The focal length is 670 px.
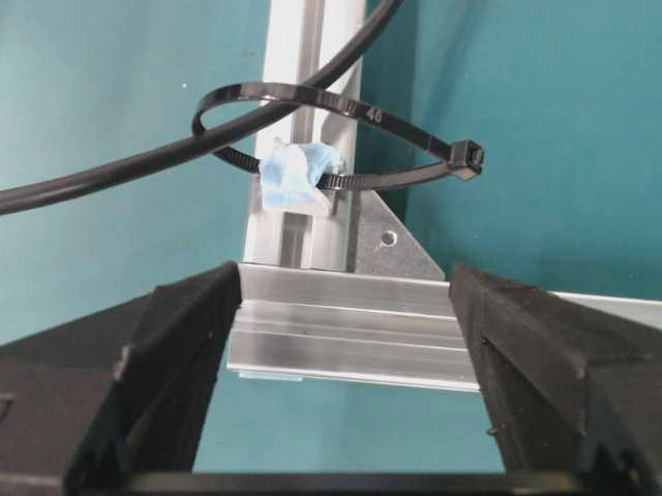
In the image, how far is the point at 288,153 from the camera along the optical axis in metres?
0.189

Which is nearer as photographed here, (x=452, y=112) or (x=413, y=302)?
(x=413, y=302)

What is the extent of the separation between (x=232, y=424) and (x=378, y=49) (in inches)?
5.40

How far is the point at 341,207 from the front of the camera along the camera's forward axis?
194 millimetres

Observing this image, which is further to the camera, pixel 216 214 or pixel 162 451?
pixel 216 214

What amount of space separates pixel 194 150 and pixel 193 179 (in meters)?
0.067

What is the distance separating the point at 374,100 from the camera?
0.765ft

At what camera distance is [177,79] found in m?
0.230

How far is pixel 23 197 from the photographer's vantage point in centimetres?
15.2

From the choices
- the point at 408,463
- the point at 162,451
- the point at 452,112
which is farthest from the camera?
the point at 452,112

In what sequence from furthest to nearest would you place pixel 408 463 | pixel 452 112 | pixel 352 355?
pixel 452 112, pixel 408 463, pixel 352 355

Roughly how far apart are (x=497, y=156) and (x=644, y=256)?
60 millimetres

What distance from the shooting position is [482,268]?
0.222m

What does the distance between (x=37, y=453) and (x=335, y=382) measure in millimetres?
151

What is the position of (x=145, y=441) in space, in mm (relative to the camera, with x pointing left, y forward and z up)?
(27, 101, -28)

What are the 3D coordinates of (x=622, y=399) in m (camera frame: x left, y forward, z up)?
(-0.033, 0.075, -0.016)

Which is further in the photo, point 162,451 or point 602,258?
point 602,258

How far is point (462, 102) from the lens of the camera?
235 millimetres

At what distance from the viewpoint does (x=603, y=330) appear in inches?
3.73

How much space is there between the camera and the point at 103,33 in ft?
0.761

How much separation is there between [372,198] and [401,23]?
7.9cm

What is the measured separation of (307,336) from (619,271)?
111 mm

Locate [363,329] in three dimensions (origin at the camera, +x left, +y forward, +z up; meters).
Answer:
(-0.010, 0.189, -0.020)
